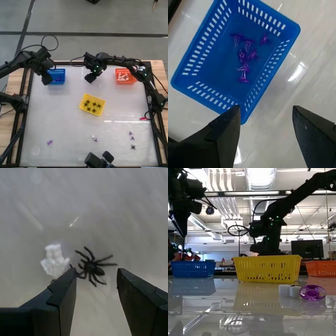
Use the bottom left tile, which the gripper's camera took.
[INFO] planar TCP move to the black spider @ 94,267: Left 0.004 m, then up 0.005 m.
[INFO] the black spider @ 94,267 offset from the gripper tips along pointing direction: 0.006 m.
